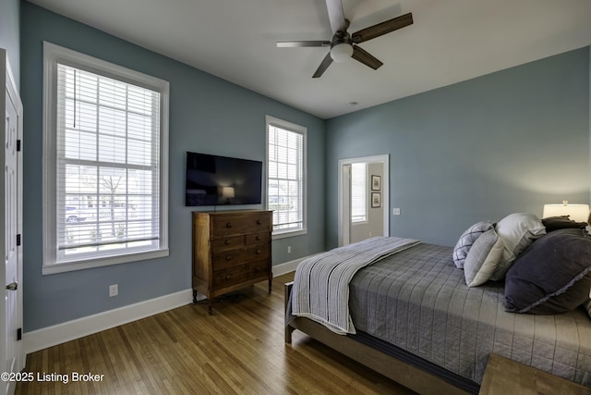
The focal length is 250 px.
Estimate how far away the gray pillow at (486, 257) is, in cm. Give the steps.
Endpoints: (495, 230), (467, 286)
True size ≈ 41.4 cm
Size in pixels = √((495 - 467)² + (286 - 230)²) = 63 px
Distance = focal length · true size / size in pixels = 250 · 41.4 / 63 = 164.3 cm
